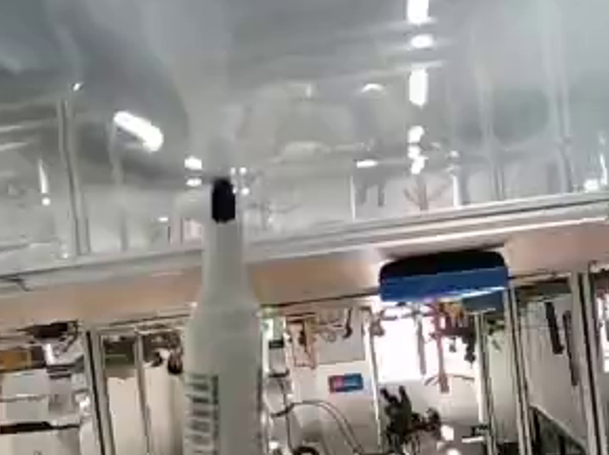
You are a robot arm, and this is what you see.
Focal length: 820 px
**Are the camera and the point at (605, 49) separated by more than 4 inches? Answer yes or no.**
Yes.

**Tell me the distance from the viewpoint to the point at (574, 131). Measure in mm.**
193

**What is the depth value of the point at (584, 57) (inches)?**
6

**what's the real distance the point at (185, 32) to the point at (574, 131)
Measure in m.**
0.11

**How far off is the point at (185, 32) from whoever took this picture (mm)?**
121

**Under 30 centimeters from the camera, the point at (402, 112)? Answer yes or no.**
Yes.

